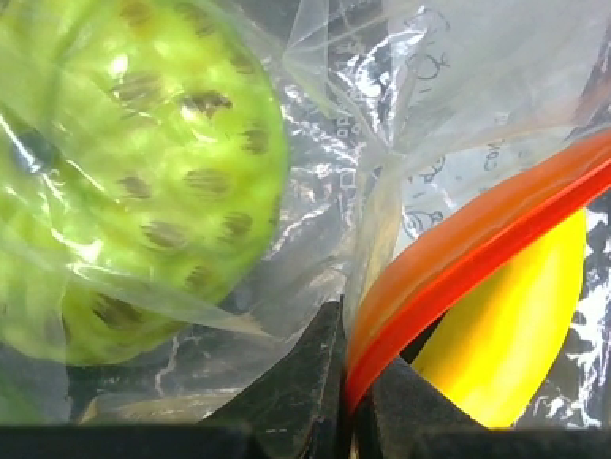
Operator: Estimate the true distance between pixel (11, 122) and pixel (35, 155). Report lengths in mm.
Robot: 8
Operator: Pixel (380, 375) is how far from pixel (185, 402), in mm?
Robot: 93
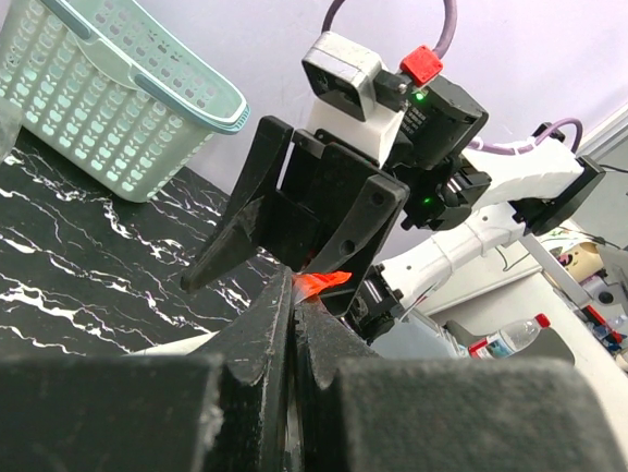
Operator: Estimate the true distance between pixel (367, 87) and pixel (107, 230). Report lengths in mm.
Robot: 380
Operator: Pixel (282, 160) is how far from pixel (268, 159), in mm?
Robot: 12
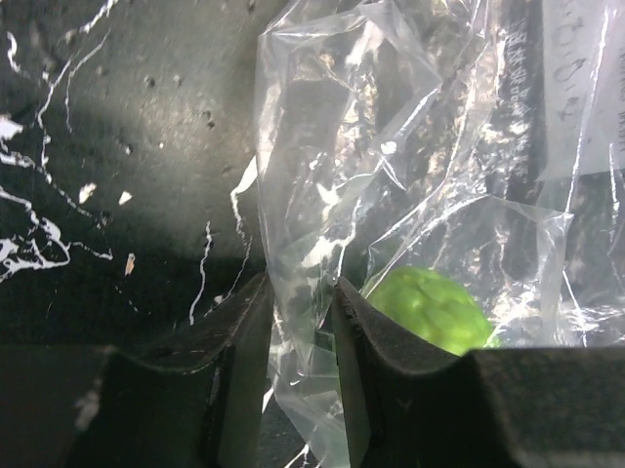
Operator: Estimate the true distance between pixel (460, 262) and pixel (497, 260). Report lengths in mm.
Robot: 31
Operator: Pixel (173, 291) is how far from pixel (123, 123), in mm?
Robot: 63
